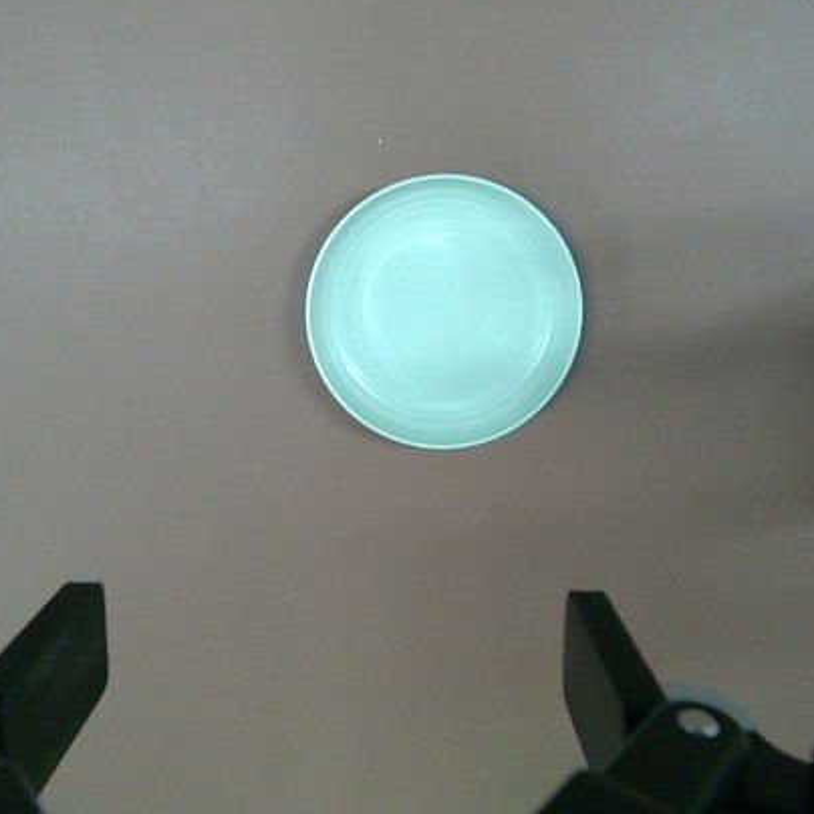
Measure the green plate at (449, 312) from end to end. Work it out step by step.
True size ≈ 18.5 cm
Edges: (307, 312), (581, 312)
Size in the image = 581 - 307 = 274 px
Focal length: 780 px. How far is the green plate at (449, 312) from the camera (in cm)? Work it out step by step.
Depth = focal length · true size / size in the image = 780 · 18.5 / 274 = 52.7 cm
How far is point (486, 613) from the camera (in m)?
0.573
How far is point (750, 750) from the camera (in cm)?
9.6
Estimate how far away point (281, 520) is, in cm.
56.7
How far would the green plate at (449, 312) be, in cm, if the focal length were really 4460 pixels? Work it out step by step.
Depth = focal length · true size / size in the image = 4460 · 18.5 / 274 = 301.1 cm
